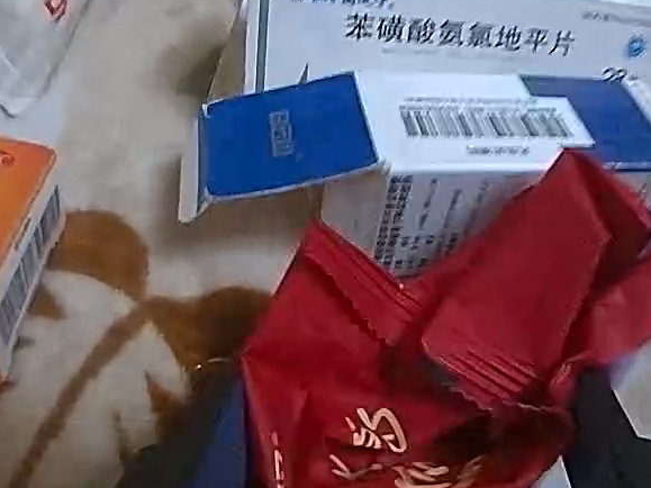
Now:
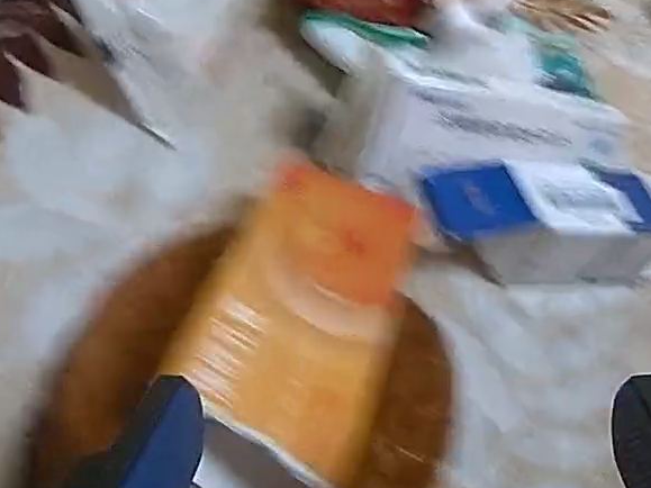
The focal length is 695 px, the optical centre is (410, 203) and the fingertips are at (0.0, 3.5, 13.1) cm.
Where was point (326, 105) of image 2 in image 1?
[231, 31]
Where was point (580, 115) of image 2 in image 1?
[589, 0]
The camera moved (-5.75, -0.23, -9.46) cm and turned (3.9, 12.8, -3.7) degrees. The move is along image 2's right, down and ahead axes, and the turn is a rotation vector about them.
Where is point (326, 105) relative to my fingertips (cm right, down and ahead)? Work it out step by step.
Match in image 1: (231, 31)
Lens distortion: small
Without the rotation = (231, 31) rotated by (-3.9, -12.8, 3.7) degrees = (68, 51)
Parallax in x = 68 - 326 = -258 px
Pixels from centre = 68 - 410 = -342 px
Depth = (focal length × move right - pixels from centre × move ahead) / parallax = (695 × (-5.75) - (-342) × (-9.46)) / (-258) = (-3996.25 - 3235.32) / (-258) = -7231.57 / (-258) = 28.0 cm
Right of the camera = (x - centre x) × depth / focal length = (326 - 410) × 28.0 / 695 = -3.4 cm
Down from the camera = (y - centre y) × depth / focal length = (105 - 203) × 28.0 / 695 = -3.9 cm
From the fingertips = (right, down, depth) - fingertips = (-3.4, -3.9, 28.0) - (0.0, 3.5, 13.1) = (-3.4, -7.4, 14.9) cm
Is that point where the fingertips would close? no
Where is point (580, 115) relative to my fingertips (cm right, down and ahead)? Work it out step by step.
Match in image 1: (589, 0)
Lens distortion: large, but it mostly cancels out here
Without the rotation = (589, 0) rotated by (-3.9, -12.8, 3.7) degrees = (439, 63)
Parallax in x = 439 - 580 = -141 px
Pixels from centre = 439 - 410 = 29 px
Depth = (focal length × move right - pixels from centre × move ahead) / parallax = (695 × (-5.75) - 29 × (-9.46)) / (-141) = (-3996.25 - (-274.34)) / (-141) = -3721.91 / (-141) = 26.4 cm
Right of the camera ≈ 6.7 cm
Down from the camera ≈ -3.5 cm
From the fingertips = (right, down, depth) - fingertips = (6.7, -3.5, 26.4) - (0.0, 3.5, 13.1) = (6.7, -7.0, 13.3) cm
Is that point where the fingertips would close? no
